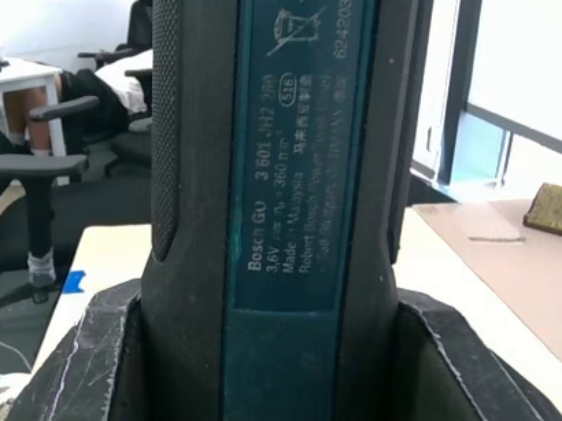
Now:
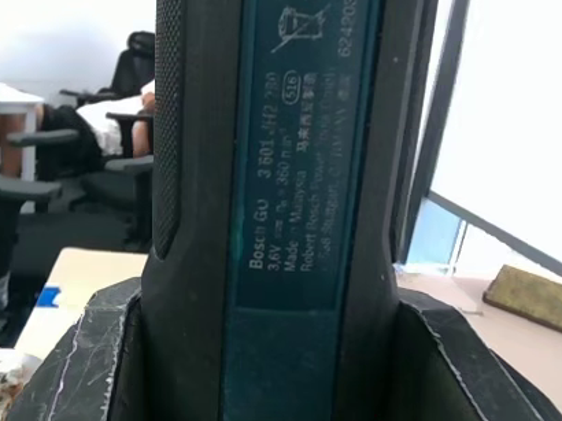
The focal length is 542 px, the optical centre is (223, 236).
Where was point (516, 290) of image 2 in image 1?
[559, 209]
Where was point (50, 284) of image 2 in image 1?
[74, 268]
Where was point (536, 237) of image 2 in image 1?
out of view
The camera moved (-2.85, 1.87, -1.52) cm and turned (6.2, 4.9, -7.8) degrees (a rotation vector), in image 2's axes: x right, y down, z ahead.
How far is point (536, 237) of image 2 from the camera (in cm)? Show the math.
Match in image 1: out of view, so can't triangulate
Estimated depth ~ 101.9 cm
